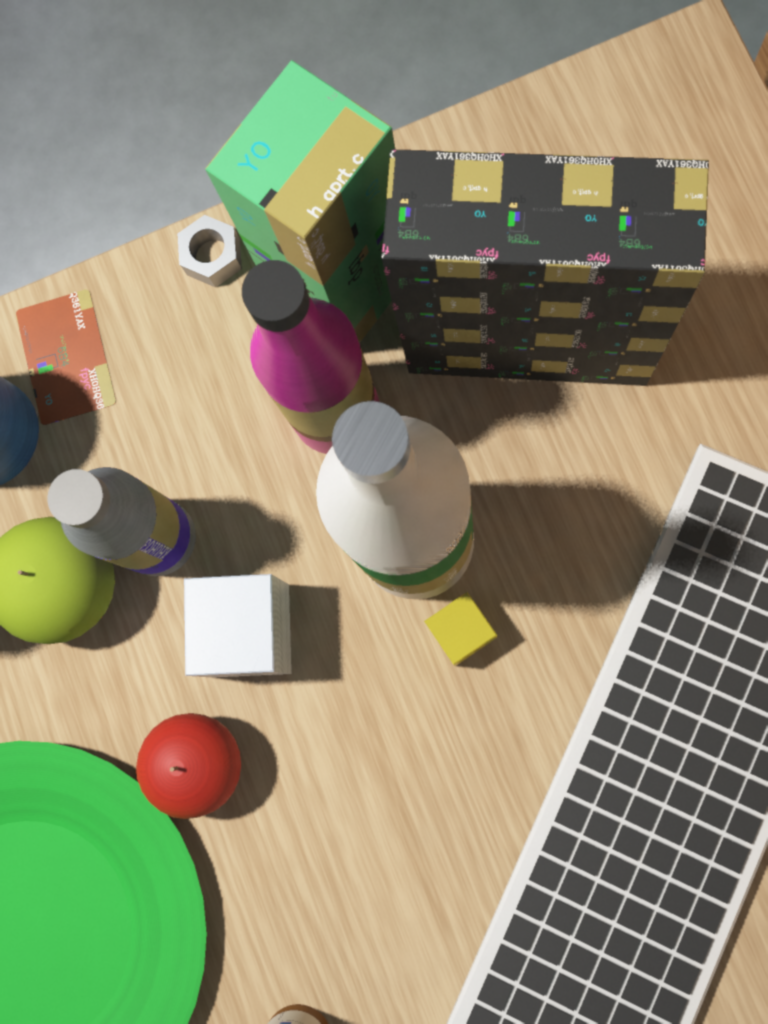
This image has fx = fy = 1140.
Of the bottle at (304, 353) and the surface at (210, 218), the lower depth value goes to the bottle at (304, 353).
The camera's distance to the card at (65, 357) comes out to 31.0 inches.
The range from the camera to the block at (237, 626) is 26.9 inches.
